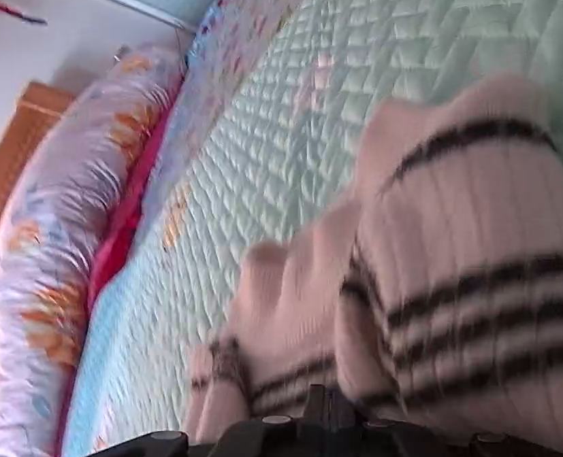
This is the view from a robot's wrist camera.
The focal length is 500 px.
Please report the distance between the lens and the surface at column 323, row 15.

36.4 cm

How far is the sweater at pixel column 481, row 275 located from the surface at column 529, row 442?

3.6 cm

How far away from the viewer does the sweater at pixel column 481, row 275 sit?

9.9 cm

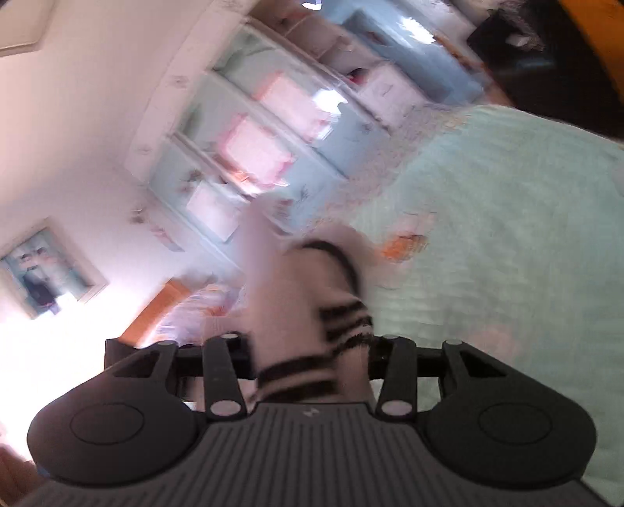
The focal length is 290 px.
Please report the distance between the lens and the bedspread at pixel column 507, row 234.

18.6 cm

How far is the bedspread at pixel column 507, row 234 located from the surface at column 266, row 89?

228.1 cm

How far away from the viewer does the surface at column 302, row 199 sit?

236.6 cm

